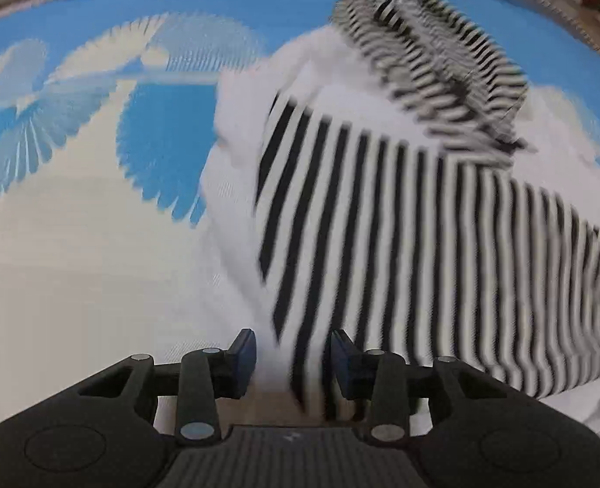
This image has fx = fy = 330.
Range to pixel [102, 60] in cm? Answer: Approximately 28.3 centimeters
In this image, which is closer: pixel [379, 442] or pixel [217, 50]? Answer: Pixel [379, 442]
How far are pixel [199, 34] and pixel [445, 277] from each other in cm? Answer: Approximately 35.8 centimeters
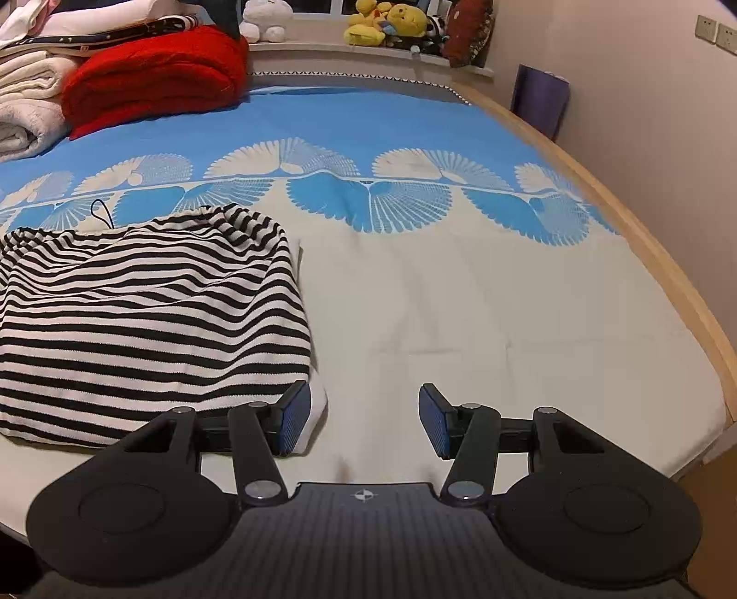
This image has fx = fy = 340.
Range to pixel [596, 163] in cm? Answer: Approximately 97.3 centimeters
In this image, which is closer: pixel [308, 54] or pixel [476, 393]? Answer: Pixel [476, 393]
How far are pixel [183, 436] and pixel [529, 43] from each other in cm? Answer: Approximately 166.6 centimeters
